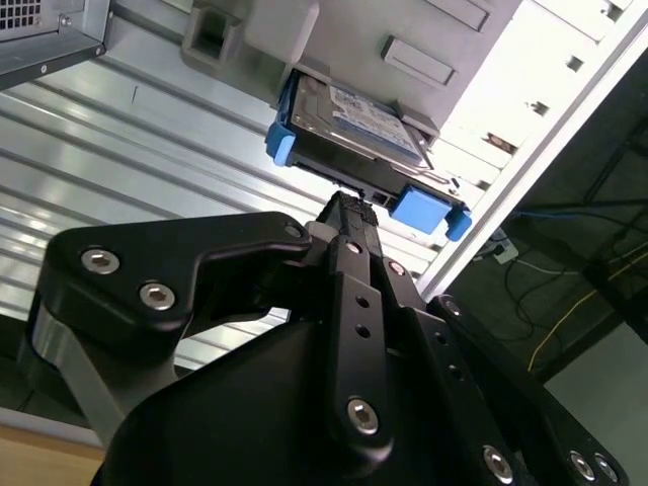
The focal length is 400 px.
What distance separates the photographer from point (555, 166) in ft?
3.908

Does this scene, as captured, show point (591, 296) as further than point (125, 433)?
Yes

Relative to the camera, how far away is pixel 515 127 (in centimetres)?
35.1

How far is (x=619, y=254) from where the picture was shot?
1.375 meters

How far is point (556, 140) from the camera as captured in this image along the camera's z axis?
1.174ft

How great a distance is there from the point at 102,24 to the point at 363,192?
24.4 cm

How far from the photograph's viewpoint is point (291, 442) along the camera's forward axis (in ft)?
0.203

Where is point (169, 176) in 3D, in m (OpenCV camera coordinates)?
(-0.143, -0.061, 0.376)

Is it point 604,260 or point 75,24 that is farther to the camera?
point 604,260

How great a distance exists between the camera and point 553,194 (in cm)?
123.9

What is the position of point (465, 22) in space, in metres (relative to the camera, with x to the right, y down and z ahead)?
(0.105, -0.160, 0.291)

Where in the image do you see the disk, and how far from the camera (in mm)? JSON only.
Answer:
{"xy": [354, 123], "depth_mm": 236}

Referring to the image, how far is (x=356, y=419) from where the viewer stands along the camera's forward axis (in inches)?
2.47

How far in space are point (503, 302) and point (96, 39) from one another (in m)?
1.565

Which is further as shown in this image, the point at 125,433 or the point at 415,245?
the point at 415,245

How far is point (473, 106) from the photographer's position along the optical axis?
1.120ft

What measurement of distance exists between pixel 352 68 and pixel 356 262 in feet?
0.805

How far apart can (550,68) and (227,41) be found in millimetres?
256
